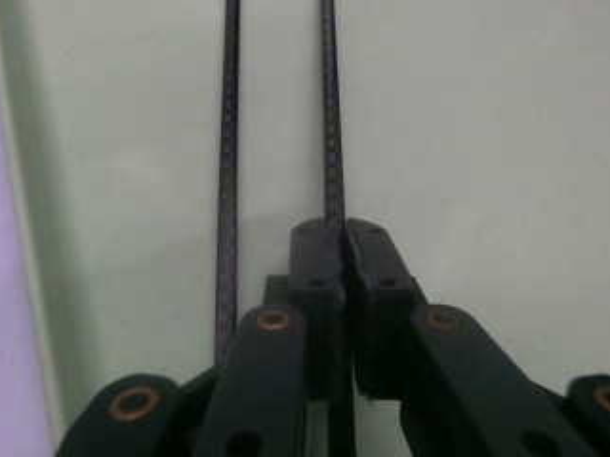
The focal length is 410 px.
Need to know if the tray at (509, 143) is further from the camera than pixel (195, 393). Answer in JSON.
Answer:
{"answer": true}
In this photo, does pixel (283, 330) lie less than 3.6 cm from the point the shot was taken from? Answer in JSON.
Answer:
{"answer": false}
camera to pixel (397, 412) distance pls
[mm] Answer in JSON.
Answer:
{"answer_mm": 89}
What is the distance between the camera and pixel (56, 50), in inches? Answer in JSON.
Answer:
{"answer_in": 4.7}
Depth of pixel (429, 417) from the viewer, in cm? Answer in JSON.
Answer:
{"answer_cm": 6.6}
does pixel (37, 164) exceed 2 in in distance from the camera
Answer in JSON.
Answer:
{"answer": true}
